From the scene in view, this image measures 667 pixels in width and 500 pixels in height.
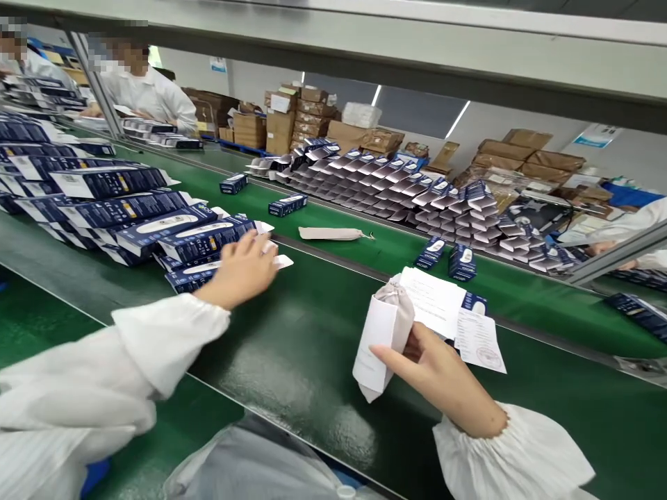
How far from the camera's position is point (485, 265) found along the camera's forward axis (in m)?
0.721

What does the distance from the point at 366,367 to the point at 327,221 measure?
56.9cm

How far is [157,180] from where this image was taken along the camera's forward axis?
0.459 meters

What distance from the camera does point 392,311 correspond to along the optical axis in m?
0.234

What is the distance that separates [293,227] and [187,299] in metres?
0.438

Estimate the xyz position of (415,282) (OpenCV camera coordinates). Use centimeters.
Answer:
(14.4, 7.5, 38.8)

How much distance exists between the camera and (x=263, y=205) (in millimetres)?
757

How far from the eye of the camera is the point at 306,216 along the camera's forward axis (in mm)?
749

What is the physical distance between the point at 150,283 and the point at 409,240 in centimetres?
67.0

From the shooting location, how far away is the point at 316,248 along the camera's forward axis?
0.572m

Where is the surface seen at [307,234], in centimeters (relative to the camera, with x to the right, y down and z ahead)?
(-7.1, -5.6, 59.8)

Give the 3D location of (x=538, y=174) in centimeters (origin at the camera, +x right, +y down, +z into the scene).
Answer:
(270.6, -133.3, 296.9)

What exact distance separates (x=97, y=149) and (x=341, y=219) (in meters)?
1.041

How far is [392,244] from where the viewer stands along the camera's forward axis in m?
0.676

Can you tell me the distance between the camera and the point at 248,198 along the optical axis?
791mm

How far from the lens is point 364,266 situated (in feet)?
1.739
